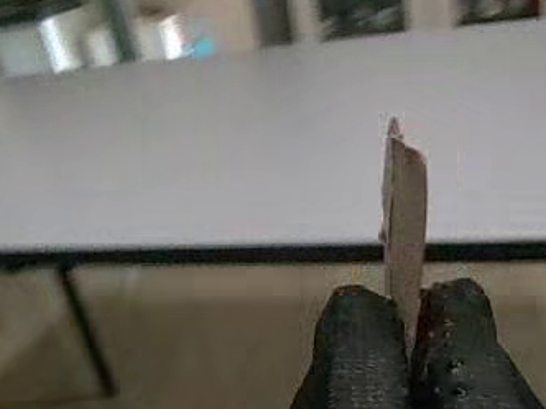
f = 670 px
Camera-to-surface at (x=461, y=36) range (cm)?
Approximately 86.9 centimetres.
So which is further, the surface at (x=402, y=398) or the surface at (x=337, y=63)?
The surface at (x=337, y=63).
How far are the surface at (x=402, y=398) and the surface at (x=525, y=391) from each other (cm)?
Approximately 1.4 centimetres.
Of the surface at (x=416, y=202) and the surface at (x=525, y=391), which one is farther from the camera?
The surface at (x=416, y=202).
Checking: how far is the surface at (x=395, y=299) from my camera right now (cm)?
Approximately 9.5 centimetres.
